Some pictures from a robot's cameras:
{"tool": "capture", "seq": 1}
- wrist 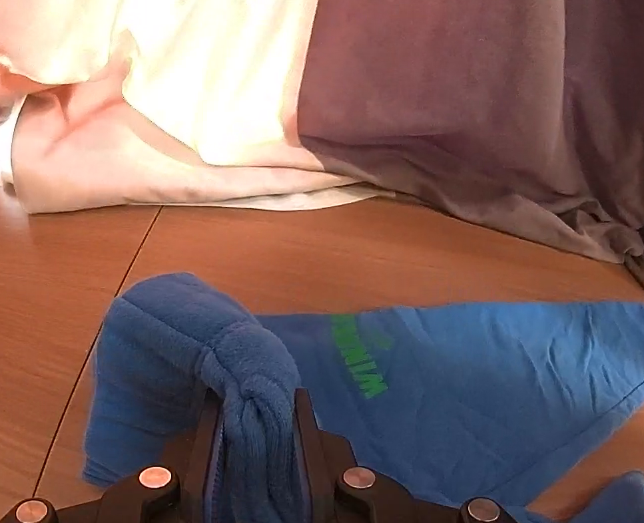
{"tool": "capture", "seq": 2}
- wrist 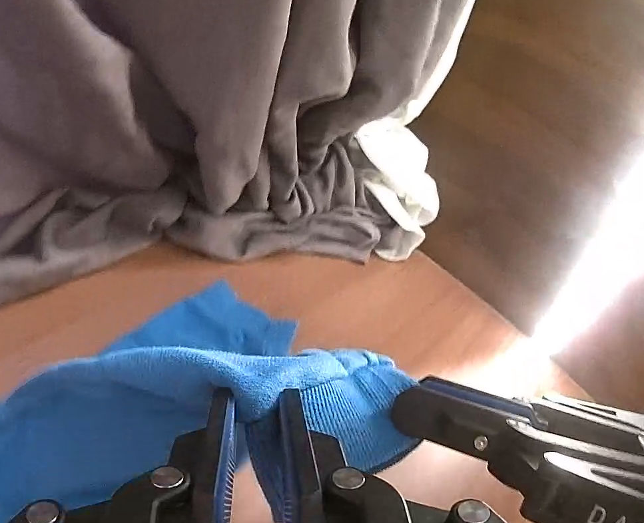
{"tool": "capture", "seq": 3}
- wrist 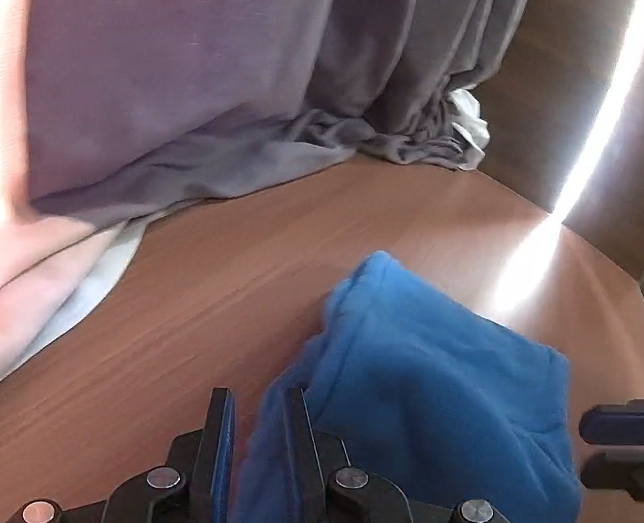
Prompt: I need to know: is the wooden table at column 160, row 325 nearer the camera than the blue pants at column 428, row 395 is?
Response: no

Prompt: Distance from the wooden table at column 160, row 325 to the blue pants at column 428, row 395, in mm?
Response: ~178 millimetres

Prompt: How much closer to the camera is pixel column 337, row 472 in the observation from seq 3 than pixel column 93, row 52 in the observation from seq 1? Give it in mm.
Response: 207 millimetres

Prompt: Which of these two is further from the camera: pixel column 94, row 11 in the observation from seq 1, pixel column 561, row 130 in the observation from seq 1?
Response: pixel column 561, row 130 in the observation from seq 1

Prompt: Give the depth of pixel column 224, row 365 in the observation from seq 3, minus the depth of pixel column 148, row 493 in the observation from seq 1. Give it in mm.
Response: 183 millimetres

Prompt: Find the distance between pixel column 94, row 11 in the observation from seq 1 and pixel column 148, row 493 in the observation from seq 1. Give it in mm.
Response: ~354 millimetres

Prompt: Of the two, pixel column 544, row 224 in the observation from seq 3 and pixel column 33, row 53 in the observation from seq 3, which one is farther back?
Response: pixel column 544, row 224 in the observation from seq 3

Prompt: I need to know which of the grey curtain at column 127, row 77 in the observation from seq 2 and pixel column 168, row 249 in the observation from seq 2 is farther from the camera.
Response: pixel column 168, row 249 in the observation from seq 2

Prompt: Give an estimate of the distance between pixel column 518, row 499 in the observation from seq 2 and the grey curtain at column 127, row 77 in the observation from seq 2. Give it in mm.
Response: ~435 millimetres

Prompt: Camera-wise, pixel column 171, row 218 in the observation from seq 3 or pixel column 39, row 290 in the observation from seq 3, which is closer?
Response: pixel column 39, row 290 in the observation from seq 3

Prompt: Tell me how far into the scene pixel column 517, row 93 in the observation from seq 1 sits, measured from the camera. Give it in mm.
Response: ~316 millimetres

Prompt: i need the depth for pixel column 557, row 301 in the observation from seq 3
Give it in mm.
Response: ~460 millimetres

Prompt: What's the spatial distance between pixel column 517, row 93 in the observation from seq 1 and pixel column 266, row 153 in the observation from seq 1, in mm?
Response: ~254 millimetres

